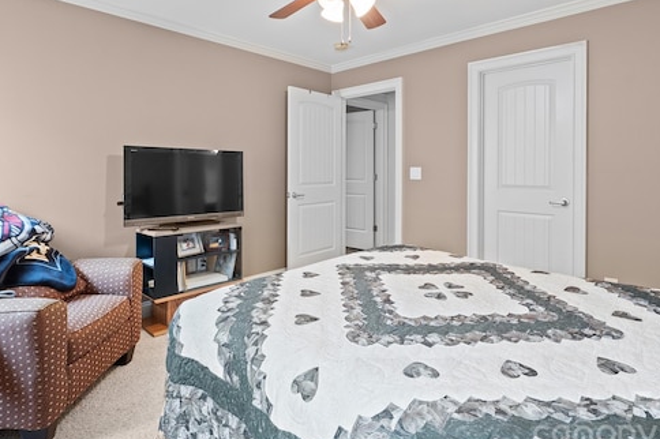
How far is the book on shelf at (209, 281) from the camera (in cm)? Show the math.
Opposite edges: (185, 287), (229, 277)
Actual size ~ 37.0 cm
Size in the image = sqrt((229 - 185)**2 + (287 - 277)**2) = 45 px
Focal length ~ 380 px
Depth = focal length * actual size / size in the image = 380 * 37.0 / 45 = 312.4 cm
